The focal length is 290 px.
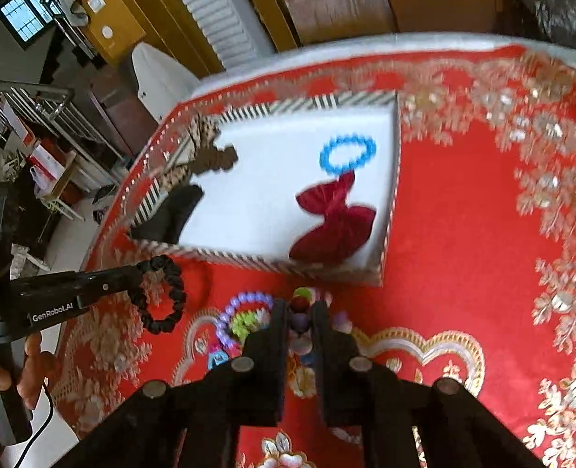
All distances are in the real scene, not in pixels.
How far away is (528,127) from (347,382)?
0.364m

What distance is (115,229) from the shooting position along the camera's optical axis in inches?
17.32

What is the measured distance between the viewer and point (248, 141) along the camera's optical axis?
0.400 meters

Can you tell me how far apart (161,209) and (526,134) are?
470 millimetres

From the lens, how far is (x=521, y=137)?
23.6 cm

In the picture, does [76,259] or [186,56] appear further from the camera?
[76,259]

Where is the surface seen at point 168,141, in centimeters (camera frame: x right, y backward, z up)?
(-24.6, -52.6, 19.0)

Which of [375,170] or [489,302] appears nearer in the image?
[489,302]

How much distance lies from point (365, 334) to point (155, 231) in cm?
25.8

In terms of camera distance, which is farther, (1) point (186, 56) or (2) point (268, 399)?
(1) point (186, 56)

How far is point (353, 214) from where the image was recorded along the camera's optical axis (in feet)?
0.782

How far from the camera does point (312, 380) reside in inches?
8.17

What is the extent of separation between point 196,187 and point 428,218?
289 mm

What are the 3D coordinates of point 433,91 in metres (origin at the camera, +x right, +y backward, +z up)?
(0.200, -0.322, 0.198)

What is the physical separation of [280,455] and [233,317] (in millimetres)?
136

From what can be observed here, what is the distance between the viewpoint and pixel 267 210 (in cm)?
31.5

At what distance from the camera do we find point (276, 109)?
14.75 inches

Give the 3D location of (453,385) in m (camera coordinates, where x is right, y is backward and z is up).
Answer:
(0.045, -0.060, -0.042)

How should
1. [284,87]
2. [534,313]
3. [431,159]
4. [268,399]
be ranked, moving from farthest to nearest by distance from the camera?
[284,87] > [431,159] > [534,313] > [268,399]

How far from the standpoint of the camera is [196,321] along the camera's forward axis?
27.9 cm

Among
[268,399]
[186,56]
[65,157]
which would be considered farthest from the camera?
[65,157]

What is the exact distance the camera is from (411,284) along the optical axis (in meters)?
0.218

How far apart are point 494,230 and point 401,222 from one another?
9.0cm
